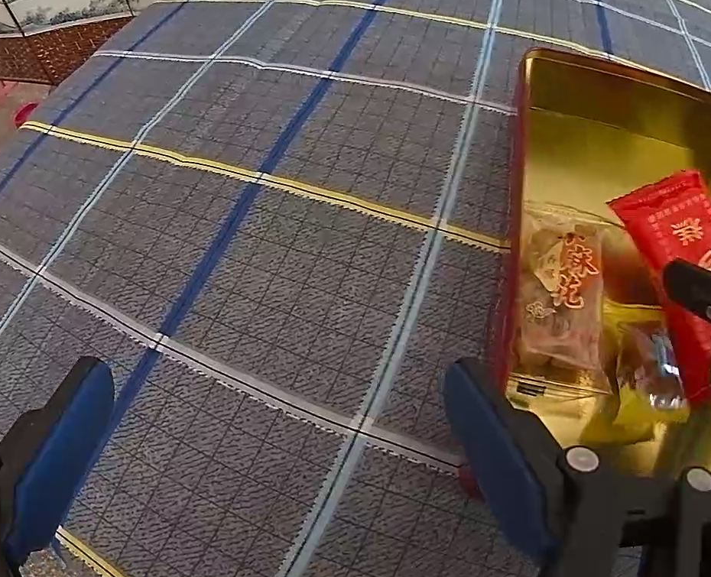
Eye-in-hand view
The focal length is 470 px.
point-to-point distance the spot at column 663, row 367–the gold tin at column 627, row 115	0.18 meters.
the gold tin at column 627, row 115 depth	0.26 meters.
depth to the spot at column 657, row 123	0.25 meters.
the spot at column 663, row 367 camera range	0.16 meters.
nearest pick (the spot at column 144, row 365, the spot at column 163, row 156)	The spot at column 144, row 365.
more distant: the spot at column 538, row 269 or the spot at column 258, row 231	The spot at column 258, row 231.
